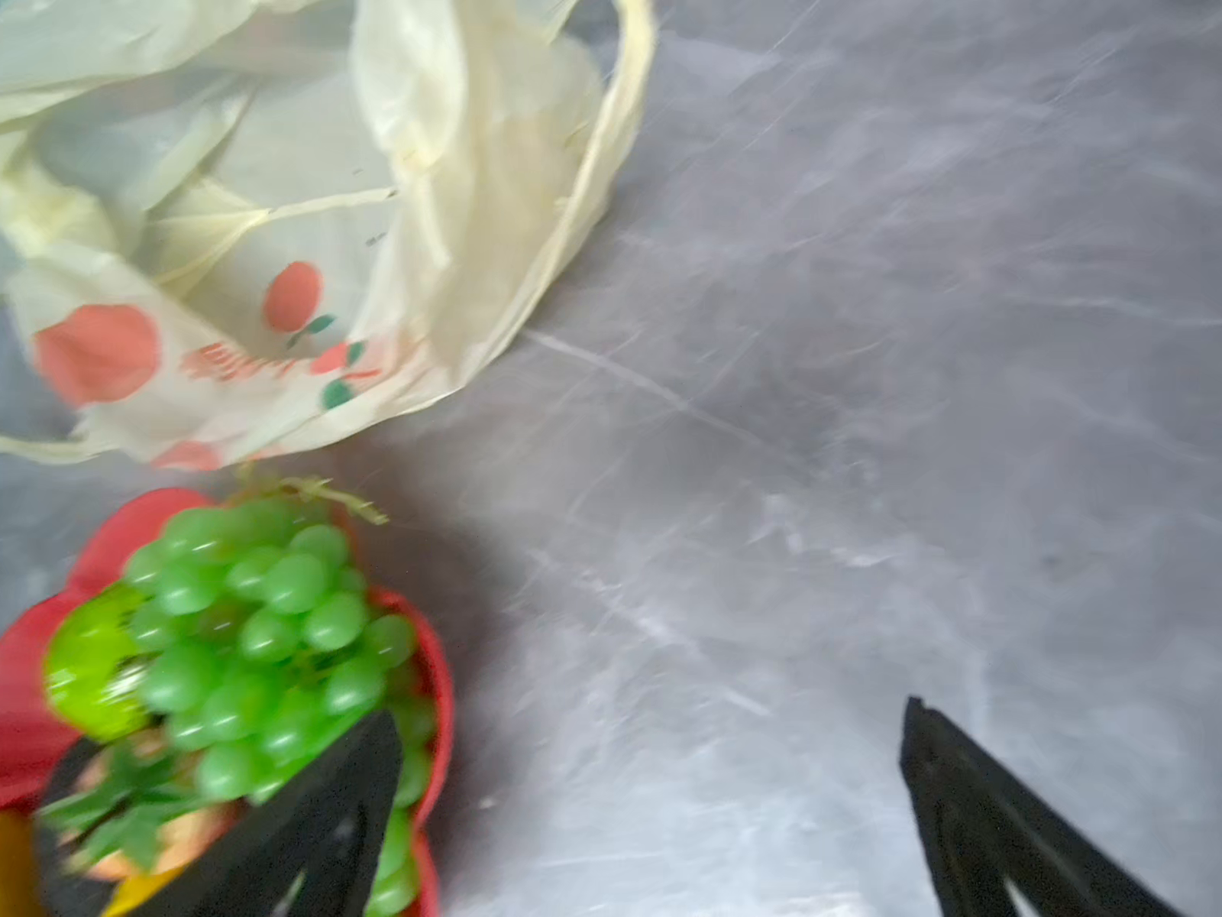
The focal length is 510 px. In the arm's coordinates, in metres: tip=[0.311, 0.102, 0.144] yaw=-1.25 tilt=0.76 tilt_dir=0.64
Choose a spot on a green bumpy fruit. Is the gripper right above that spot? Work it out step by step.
Green bumpy fruit: at (92, 673)
Going straight down, the gripper lands at: (728, 651)
Error right in the image ≈ -0.244 m
Error up in the image ≈ -0.005 m
Image right, in the arm's axes = (cos(yaw), sin(yaw)) = (cos(-1.25), sin(-1.25)) = (0.315, -0.949)
Image up, in the arm's axes = (-sin(yaw), cos(yaw)) = (0.949, 0.315)
Move = error right × image right + error up × image up = -0.244 × (0.315, -0.949) + (-0.005) × (0.949, 0.315) = (-0.082, 0.230) m
Goal = tip + move = (0.311, 0.102) + (-0.082, 0.230) = (0.229, 0.332) m
Length of the move = √((-0.082)² + 0.230²) = 0.244 m
Lined up (within 0.02 m)? 0.244 ≥ 0.02, so no
